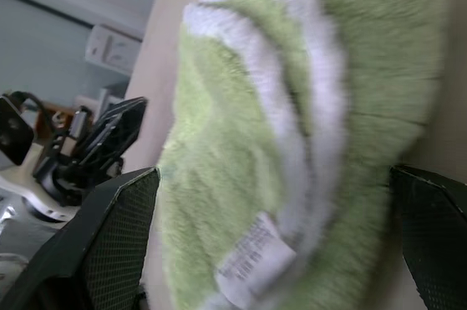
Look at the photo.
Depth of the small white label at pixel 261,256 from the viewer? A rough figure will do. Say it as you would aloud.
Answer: four inches
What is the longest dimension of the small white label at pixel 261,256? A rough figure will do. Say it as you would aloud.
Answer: one inch
